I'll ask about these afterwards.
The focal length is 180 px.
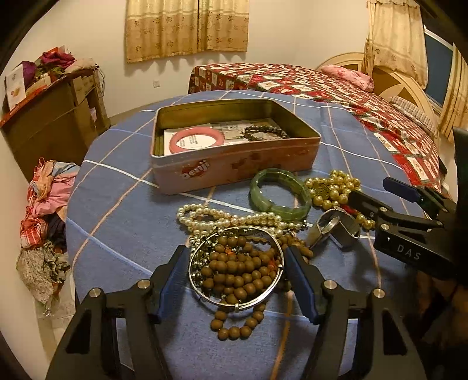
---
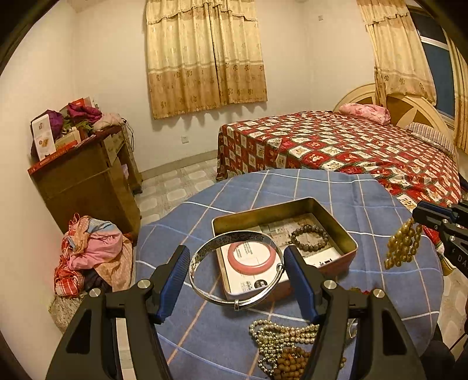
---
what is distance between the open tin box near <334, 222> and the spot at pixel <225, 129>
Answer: 1233 mm
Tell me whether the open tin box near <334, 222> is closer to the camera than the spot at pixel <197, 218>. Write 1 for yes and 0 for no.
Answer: 1
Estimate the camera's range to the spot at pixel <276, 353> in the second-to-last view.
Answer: 83 mm
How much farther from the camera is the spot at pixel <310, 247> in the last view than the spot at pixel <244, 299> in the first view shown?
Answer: 174 mm
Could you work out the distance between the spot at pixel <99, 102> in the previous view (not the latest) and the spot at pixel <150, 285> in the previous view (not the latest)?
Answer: 1982 mm
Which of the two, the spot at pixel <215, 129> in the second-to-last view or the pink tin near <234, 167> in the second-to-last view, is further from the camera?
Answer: the spot at pixel <215, 129> in the second-to-last view
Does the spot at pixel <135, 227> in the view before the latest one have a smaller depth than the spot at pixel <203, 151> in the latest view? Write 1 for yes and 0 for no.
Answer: 1
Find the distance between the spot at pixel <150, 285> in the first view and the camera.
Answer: 68 mm
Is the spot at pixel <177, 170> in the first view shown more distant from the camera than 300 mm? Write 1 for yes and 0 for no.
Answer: 0
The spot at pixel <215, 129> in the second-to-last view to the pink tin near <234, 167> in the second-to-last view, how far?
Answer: 130 mm
